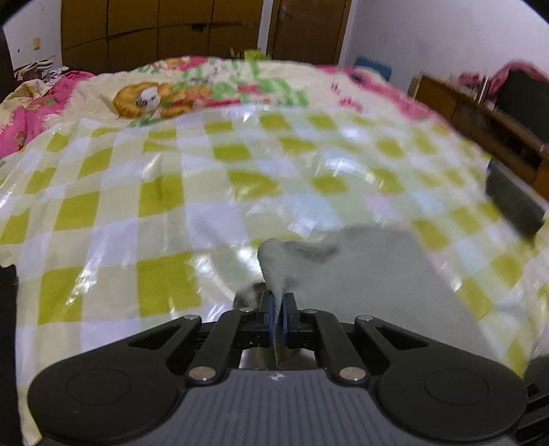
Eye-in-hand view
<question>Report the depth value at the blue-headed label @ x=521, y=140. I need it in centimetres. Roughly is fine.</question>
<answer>not in the image</answer>
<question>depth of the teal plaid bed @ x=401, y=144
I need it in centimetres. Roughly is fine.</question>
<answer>not in this picture</answer>
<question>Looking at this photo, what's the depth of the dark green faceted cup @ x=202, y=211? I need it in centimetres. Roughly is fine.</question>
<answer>dark green faceted cup not visible</answer>
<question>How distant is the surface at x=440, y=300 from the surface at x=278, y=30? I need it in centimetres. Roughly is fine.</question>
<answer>291</answer>
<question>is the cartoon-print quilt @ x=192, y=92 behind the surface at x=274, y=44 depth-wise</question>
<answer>no</answer>
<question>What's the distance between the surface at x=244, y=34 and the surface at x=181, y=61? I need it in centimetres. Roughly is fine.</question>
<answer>132</answer>
